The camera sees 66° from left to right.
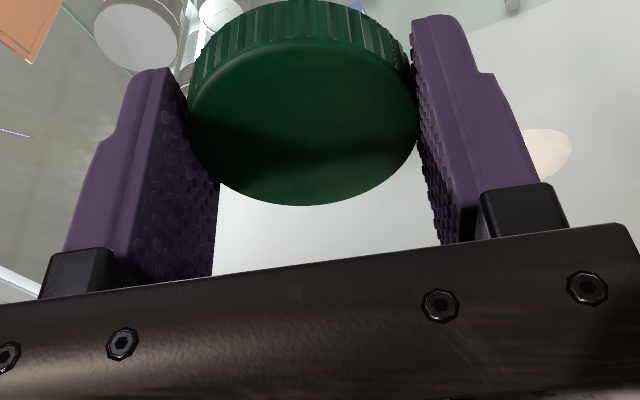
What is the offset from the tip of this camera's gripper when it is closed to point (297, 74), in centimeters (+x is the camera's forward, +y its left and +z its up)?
(-2.4, 0.0, 0.1)

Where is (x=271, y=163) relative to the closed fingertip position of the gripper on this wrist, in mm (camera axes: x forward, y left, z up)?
(-1, 8, -16)

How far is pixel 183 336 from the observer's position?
0.067m

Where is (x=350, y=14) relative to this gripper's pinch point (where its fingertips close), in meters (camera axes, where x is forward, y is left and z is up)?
(-0.021, -0.011, 0.015)

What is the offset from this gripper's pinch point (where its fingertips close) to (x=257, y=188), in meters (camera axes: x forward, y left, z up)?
(0.007, 0.013, -0.022)

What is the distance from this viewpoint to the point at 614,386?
56mm

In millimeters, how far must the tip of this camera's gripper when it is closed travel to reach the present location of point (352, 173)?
23

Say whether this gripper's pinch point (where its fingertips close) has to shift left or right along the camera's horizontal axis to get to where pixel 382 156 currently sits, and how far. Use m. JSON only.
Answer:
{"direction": "right", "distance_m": 0.021}

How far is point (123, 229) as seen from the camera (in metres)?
0.090

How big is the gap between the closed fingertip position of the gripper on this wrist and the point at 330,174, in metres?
0.020

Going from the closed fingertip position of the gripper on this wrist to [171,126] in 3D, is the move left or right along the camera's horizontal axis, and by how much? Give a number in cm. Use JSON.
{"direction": "left", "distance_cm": 2.9}

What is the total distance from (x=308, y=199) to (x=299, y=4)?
0.179ft

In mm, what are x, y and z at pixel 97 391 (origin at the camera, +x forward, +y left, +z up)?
(65, 29, -25)

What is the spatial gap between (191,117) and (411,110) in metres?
0.051

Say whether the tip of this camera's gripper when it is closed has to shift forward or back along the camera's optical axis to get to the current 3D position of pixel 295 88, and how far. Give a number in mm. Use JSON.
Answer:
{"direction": "back", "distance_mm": 21}

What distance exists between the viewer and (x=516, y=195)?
76mm

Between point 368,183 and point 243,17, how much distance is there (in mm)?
54

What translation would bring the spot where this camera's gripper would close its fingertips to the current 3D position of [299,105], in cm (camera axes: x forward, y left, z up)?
(-1.7, 0.0, -0.4)
